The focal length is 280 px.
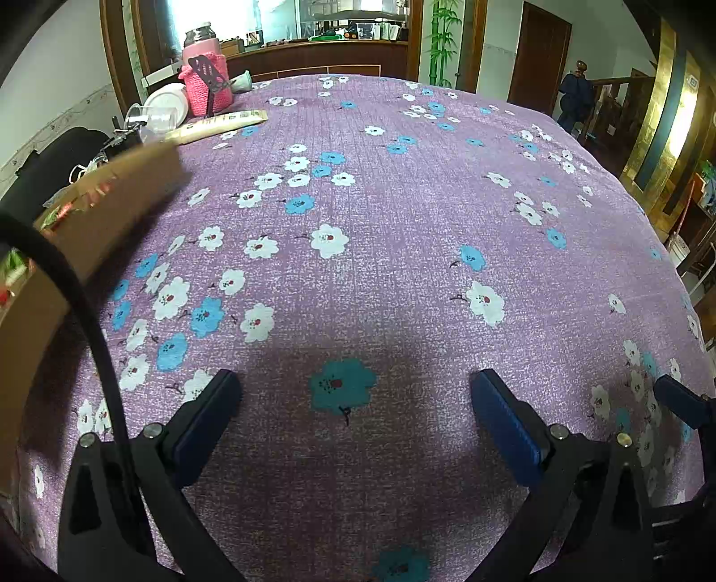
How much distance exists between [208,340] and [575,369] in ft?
0.622

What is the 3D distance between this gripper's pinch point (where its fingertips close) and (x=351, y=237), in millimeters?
75

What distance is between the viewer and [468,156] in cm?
23.4

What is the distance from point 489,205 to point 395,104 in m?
0.255

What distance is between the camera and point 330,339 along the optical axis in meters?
0.122

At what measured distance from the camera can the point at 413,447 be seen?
0.308 feet

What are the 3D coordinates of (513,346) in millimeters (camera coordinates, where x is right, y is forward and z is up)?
(78, 118, -25)

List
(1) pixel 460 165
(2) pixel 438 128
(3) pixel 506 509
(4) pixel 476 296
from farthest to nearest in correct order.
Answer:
(2) pixel 438 128 → (1) pixel 460 165 → (4) pixel 476 296 → (3) pixel 506 509

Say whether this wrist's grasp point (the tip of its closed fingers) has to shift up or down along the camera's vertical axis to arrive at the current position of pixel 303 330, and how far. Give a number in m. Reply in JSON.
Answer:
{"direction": "up", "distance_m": 0.019}

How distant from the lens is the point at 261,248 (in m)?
0.154

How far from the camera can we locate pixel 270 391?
107mm

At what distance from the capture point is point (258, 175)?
0.664 ft

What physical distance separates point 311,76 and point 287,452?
0.590 metres

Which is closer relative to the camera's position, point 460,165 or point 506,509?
point 506,509

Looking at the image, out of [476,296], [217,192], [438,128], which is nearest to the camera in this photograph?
[476,296]

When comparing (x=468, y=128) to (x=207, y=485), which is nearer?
(x=207, y=485)

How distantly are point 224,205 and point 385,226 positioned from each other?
0.118 meters

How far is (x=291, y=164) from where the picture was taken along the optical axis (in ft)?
0.702

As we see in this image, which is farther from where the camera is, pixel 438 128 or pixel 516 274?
pixel 438 128

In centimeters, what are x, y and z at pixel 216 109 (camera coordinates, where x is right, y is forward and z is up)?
(-23.3, 34.3, 31.3)

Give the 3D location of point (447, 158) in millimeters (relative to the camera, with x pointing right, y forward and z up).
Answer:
(87, 227, 129)

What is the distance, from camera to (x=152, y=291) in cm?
13.4

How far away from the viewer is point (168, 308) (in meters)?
0.127

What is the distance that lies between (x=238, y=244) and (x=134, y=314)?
0.080 m

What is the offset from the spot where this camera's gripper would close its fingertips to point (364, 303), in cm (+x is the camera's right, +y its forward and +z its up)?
(0.5, 0.2, 3.1)

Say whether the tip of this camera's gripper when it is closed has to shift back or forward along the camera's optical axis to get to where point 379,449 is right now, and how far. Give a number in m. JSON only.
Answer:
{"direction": "back", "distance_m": 0.037}

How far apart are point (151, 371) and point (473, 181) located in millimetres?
262
